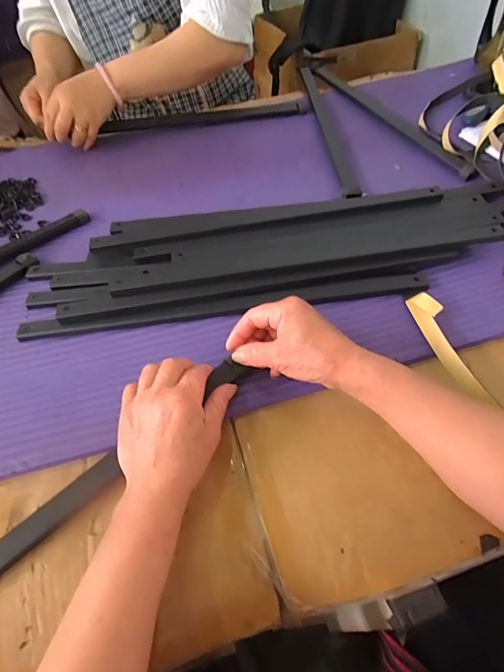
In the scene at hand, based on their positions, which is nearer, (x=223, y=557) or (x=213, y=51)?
(x=223, y=557)

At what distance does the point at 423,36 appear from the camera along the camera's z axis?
1.033 meters

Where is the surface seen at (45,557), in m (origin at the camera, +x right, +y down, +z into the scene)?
(-0.154, 0.165, 0.285)

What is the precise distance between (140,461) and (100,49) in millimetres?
840

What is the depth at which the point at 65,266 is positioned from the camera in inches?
18.67

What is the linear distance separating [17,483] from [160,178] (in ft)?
1.559

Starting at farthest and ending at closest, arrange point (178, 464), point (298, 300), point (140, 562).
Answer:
point (298, 300) > point (178, 464) > point (140, 562)

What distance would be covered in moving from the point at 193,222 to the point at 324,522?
1.235ft

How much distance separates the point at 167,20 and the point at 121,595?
0.866 metres

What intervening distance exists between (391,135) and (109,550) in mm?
697

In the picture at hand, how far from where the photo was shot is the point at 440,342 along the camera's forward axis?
358mm

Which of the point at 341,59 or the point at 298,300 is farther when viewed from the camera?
the point at 341,59

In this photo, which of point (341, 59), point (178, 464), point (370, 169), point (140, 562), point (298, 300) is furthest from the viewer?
point (341, 59)

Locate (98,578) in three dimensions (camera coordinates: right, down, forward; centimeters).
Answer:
(-9.7, 15.3, 24.2)

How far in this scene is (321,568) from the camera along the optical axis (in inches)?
11.25

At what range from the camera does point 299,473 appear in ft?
1.015

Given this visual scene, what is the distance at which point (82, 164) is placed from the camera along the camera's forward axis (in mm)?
636

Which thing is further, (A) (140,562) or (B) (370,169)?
(B) (370,169)

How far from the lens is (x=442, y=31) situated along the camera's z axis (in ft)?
3.190

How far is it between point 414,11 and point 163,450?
4.428 ft

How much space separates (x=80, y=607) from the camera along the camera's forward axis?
0.233 meters

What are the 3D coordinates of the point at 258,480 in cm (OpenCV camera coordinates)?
(0.5, 11.7, 30.9)

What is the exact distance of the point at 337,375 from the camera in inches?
11.76
